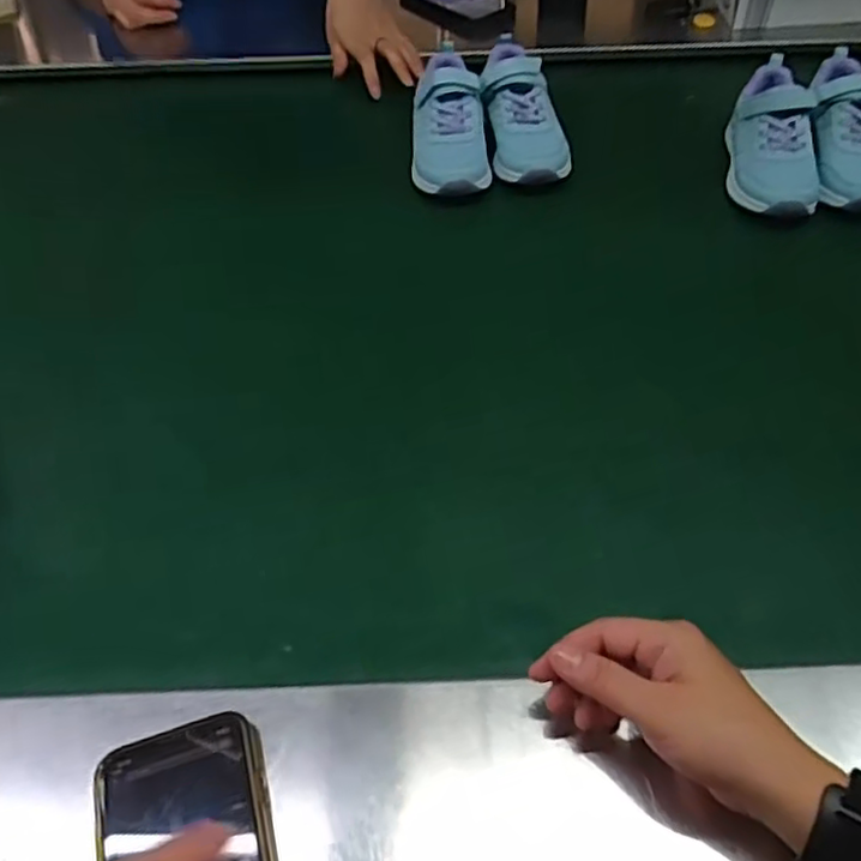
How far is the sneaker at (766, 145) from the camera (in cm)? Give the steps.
Edge pixels: (774, 53), (774, 217)
Physical size across the view ≈ 16.2 cm
Size in the image = 217 - 53 = 164 px
Focal length ≈ 750 px
Distance = focal length * physical size / size in the image = 750 * 16.2 / 164 = 74.1 cm
